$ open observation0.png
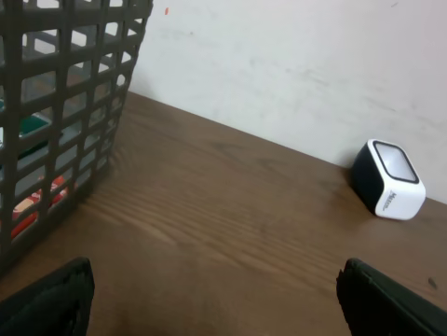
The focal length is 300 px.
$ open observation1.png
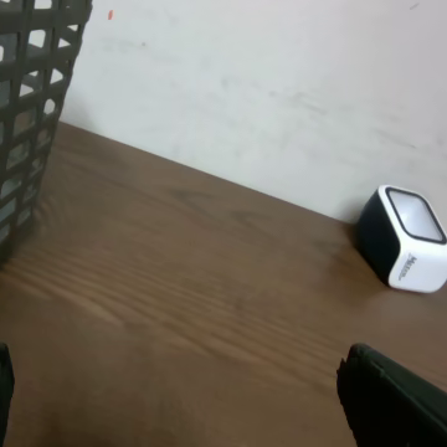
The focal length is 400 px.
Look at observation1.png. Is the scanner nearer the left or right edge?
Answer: right
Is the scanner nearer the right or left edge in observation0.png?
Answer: right
